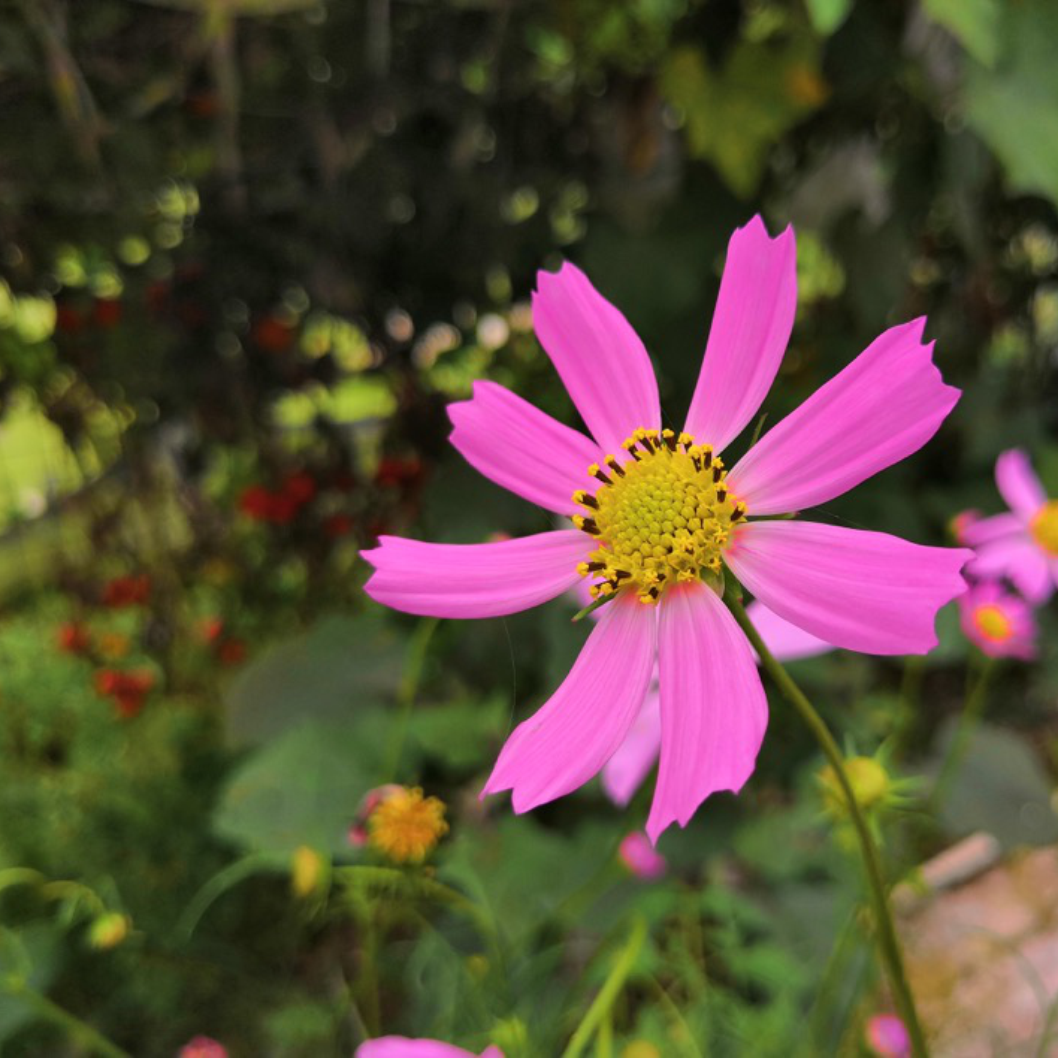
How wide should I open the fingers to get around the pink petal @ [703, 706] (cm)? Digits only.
1.1
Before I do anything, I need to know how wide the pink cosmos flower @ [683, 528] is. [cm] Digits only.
6.8
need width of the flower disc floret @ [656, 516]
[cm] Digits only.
1.8
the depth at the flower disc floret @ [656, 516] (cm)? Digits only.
12.5
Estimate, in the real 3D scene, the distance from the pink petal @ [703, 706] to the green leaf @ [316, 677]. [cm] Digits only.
31.6
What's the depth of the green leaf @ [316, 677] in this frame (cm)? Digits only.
40.5
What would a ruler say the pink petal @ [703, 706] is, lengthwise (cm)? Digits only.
2.5
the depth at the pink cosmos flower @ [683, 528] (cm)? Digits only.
12.4
